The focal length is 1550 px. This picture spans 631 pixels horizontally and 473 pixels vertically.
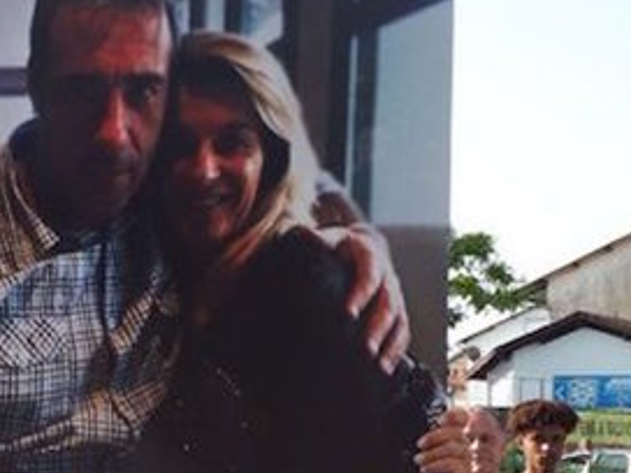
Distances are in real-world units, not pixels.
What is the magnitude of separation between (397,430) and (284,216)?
0.46m

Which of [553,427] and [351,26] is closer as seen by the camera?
[351,26]

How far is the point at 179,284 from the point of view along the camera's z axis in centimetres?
305

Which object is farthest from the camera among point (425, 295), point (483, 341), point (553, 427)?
point (483, 341)

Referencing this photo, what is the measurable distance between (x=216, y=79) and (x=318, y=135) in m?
0.24

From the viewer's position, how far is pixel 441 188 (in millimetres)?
2854

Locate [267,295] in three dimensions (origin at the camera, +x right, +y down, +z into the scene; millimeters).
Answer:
(-92, 114, 2987)

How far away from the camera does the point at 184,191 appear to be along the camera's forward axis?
120 inches

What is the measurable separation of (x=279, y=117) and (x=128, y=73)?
1.13ft

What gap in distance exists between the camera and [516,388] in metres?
46.9

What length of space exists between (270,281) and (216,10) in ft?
1.75

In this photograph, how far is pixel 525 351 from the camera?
49.0m

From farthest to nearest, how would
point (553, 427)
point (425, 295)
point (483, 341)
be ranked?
point (483, 341) → point (553, 427) → point (425, 295)

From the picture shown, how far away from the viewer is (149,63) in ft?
10.1

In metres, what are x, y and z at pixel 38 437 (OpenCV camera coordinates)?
(-0.57, 0.41, 3.13)

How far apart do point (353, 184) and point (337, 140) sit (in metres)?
0.09

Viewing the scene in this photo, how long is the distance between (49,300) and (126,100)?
0.44 metres

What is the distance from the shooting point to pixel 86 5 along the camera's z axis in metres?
3.12

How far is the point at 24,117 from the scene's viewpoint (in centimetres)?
316

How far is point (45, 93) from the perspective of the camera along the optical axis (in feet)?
10.3

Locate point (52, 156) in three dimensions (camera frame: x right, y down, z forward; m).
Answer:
(-0.53, -0.16, 3.13)

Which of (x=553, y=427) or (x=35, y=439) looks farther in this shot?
(x=553, y=427)

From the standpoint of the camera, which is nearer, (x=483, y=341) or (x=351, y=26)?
(x=351, y=26)
